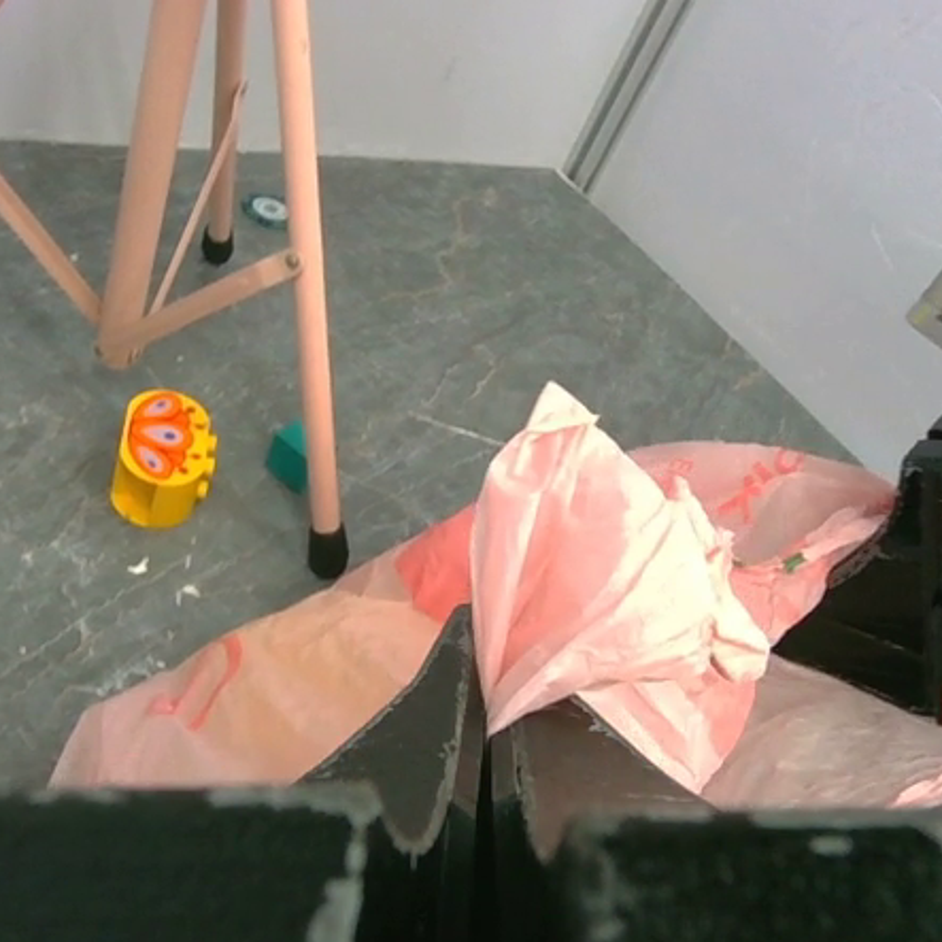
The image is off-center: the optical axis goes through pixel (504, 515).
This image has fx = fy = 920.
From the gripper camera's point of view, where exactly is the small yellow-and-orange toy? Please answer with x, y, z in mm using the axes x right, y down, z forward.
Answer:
[-159, -35, 433]
